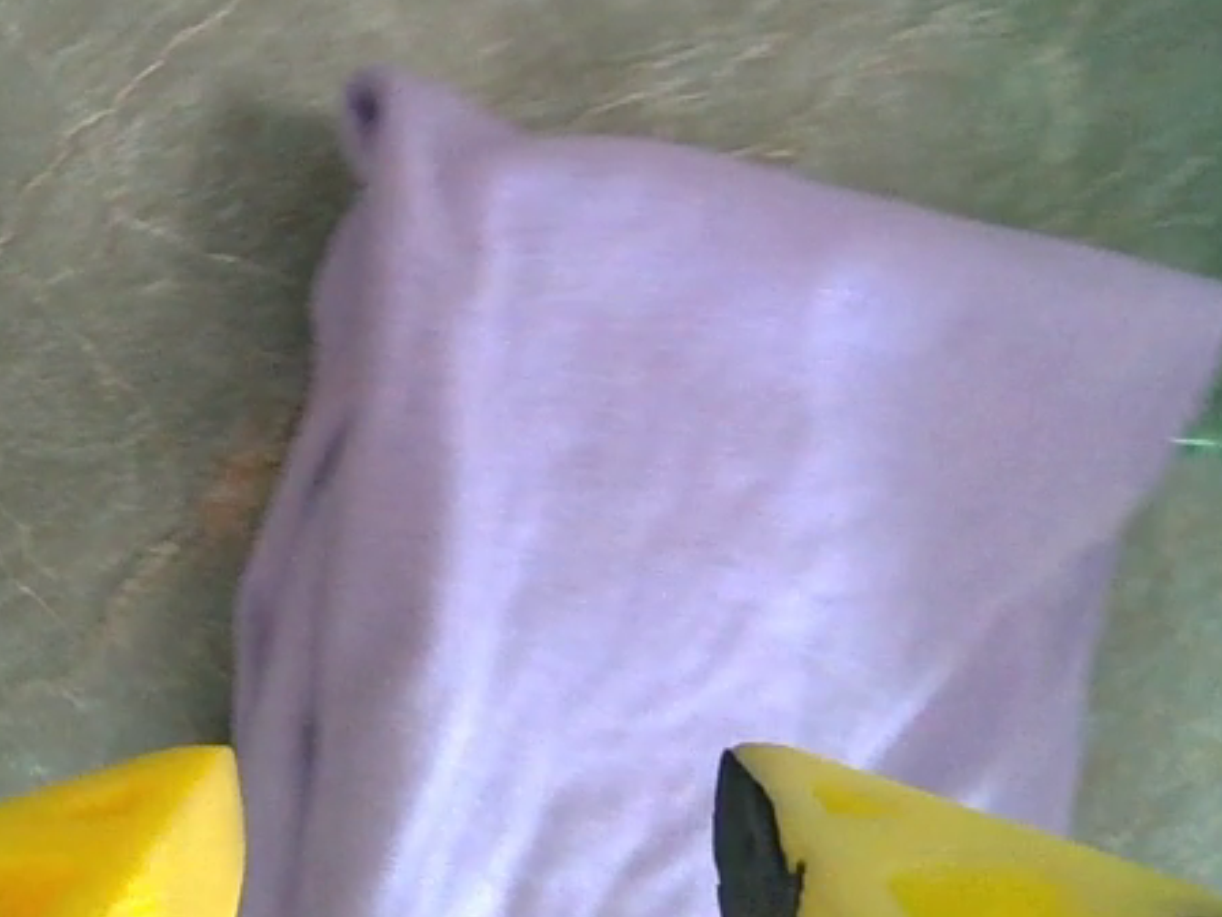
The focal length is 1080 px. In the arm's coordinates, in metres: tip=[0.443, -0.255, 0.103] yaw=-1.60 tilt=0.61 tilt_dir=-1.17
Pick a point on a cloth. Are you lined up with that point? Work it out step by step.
Cloth: at (691, 457)
Spot straight below the gripper: (187, 541)
Error right in the picture: about 0.072 m
Error up in the picture: about 0.009 m
Picture right, in the arm's axes = (cos(yaw), sin(yaw)) = (cos(-1.60), sin(-1.60)) = (-0.029, -1.000)
Picture up, in the arm's axes = (-sin(yaw), cos(yaw)) = (1.000, -0.029)
Move = error right * picture right + error up * picture up = 0.072 * (-0.029, -1.000) + 0.009 * (1.000, -0.029) = (0.007, -0.072) m
Target = tip + move = (0.443, -0.255) + (0.007, -0.072) = (0.450, -0.327) m
Length of the move = sqrt(0.007^2 + (-0.072)^2) = 0.072 m
Lined up (within 0.02 m)? 0.072 >= 0.02, so no
